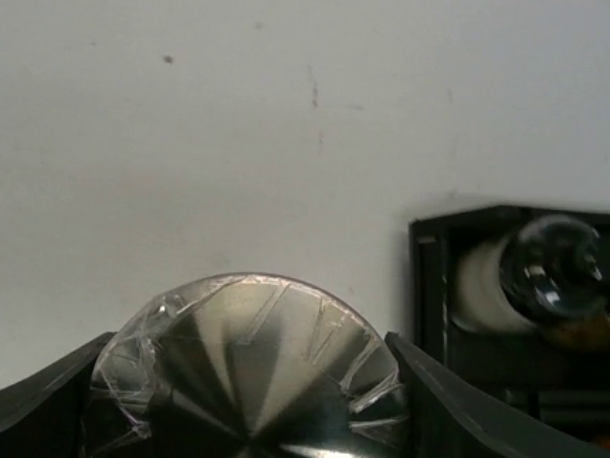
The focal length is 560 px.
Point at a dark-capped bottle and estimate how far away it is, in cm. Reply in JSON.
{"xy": [548, 274], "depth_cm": 29.2}
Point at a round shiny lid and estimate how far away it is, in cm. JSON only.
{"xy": [247, 423], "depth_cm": 10.8}
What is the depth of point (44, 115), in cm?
39.4
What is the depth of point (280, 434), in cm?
10.9
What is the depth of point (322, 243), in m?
0.402
